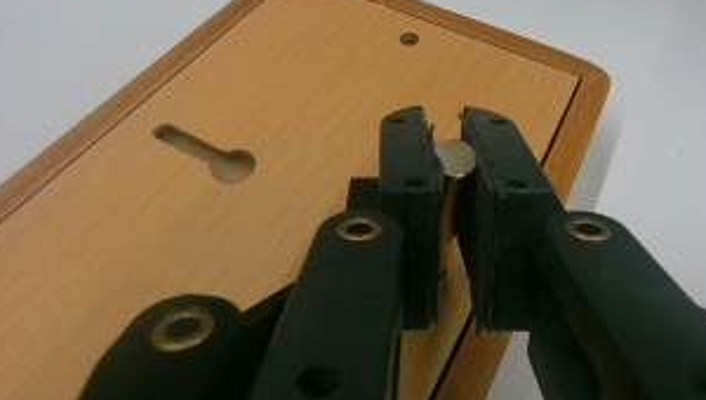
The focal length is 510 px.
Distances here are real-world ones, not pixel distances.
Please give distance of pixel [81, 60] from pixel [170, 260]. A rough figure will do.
5 inches

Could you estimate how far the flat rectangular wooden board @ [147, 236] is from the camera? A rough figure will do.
5 inches

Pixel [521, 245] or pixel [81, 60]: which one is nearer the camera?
Pixel [521, 245]

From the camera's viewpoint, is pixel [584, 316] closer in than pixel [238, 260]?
Yes

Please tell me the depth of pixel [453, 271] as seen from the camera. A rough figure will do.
5 inches

